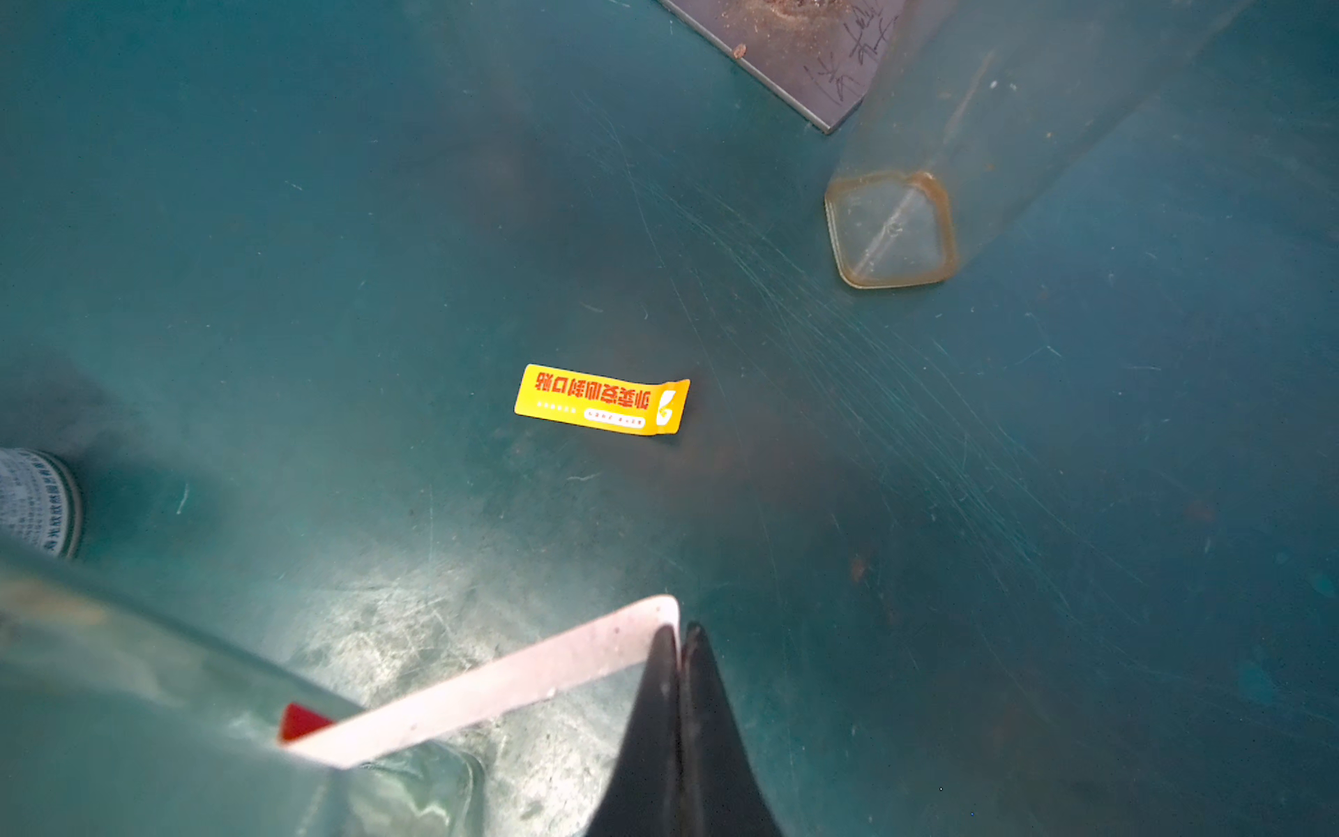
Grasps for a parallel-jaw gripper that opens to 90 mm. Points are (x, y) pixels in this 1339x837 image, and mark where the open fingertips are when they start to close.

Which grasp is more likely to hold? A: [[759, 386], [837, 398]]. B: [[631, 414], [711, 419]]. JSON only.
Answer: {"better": "B", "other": "misses"}

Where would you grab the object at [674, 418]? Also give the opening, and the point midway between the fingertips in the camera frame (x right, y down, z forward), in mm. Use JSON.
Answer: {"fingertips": [[635, 397], [710, 414]], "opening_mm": 33, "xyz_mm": [2, 4, 199]}

